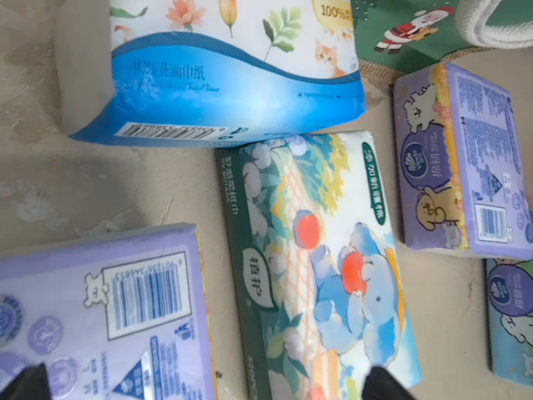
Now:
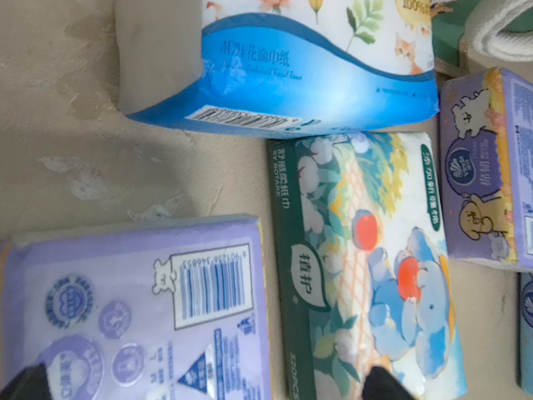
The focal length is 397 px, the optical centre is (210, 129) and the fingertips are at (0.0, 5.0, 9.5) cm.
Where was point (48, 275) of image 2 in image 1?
out of view
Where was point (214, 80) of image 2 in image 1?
[128, 98]
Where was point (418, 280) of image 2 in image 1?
[364, 274]
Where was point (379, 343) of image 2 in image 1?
[325, 338]
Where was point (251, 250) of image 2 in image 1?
[187, 258]
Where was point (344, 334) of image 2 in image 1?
[291, 332]
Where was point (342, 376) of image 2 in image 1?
[292, 374]
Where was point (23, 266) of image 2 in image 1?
out of view
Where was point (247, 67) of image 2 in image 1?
[160, 83]
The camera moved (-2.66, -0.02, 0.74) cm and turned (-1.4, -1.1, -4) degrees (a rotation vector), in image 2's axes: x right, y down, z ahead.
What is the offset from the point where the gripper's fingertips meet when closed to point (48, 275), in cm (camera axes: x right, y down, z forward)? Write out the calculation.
Same point in image 1: out of view, so can't triangulate
Estimated depth ≈ 12.4 cm
Right of the camera ≈ -5.1 cm
Down from the camera ≈ 4.3 cm
Offset = (right, down, depth) - fingertips = (-5.1, 4.3, 12.4) - (0.0, 5.0, 9.5) = (-5.1, -0.7, 2.9) cm
Between the fingers? no
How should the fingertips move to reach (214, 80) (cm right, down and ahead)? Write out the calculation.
Same point in image 1: (128, 98)
Lens distortion: small
Without the rotation = (128, 98) rotated by (1.4, 1.1, 4) degrees = (138, 83)
Parallax in x = 138 - 214 = -76 px
Pixels from centre = 138 - 210 = -72 px
Depth = (focal length × move right - pixels from centre × move ahead) / parallax = (397 × (-2.66) - (-72) × 0.74) / (-76) = (-1056.02 - (-53.28)) / (-76) = -1002.74 / (-76) = 13.2 cm
Right of the camera = (x - centre x) × depth / focal length = (214 - 210) × 13.2 / 397 = 0.1 cm
Down from the camera = (y - centre y) × depth / focal length = (80 - 129) × 13.2 / 397 = -1.6 cm
Offset = (right, down, depth) - fingertips = (0.1, -1.6, 13.2) - (0.0, 5.0, 9.5) = (0.1, -6.6, 3.7) cm
Between the fingers? no
